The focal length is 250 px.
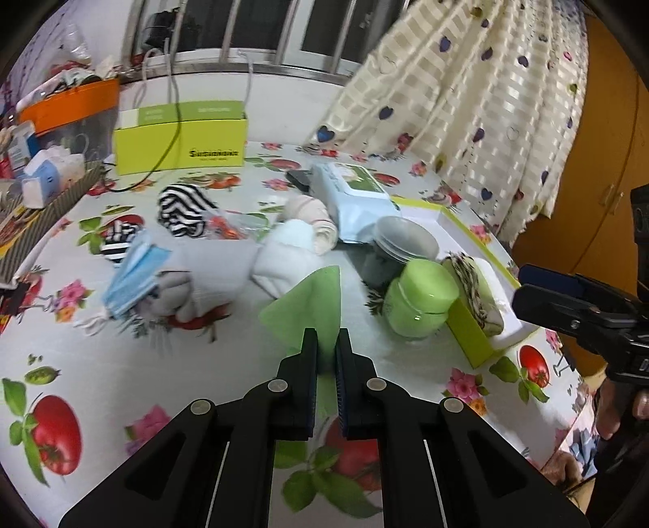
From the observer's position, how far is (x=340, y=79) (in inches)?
19.53

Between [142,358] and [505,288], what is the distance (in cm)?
43.3

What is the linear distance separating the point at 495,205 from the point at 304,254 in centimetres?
89.8

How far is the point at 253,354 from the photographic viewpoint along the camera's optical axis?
17.3 centimetres

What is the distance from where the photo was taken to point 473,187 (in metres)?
0.76

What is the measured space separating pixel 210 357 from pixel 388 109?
63.9 centimetres

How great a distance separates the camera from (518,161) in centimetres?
60.7

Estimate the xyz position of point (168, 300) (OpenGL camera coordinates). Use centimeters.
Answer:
(-11.0, -2.0, -15.4)

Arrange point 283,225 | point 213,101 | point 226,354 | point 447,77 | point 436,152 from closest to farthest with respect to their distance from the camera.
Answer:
point 226,354 < point 283,225 < point 213,101 < point 447,77 < point 436,152

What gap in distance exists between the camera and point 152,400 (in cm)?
12.4

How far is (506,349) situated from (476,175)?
780 millimetres

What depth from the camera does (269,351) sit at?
179mm

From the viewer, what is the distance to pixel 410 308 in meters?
0.19

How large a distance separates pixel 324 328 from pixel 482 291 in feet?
0.70

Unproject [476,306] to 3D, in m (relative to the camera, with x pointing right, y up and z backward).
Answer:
(0.156, -0.034, -0.217)

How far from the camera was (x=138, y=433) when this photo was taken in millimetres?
103

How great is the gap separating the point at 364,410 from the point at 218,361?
0.13m

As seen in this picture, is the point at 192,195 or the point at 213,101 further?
the point at 213,101

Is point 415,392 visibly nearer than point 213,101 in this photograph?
Yes

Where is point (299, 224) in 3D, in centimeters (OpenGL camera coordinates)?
(-2.1, 4.4, -22.5)

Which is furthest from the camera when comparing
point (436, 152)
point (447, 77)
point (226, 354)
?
point (436, 152)

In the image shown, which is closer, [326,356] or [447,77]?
[326,356]

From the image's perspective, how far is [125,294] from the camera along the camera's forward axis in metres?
0.15
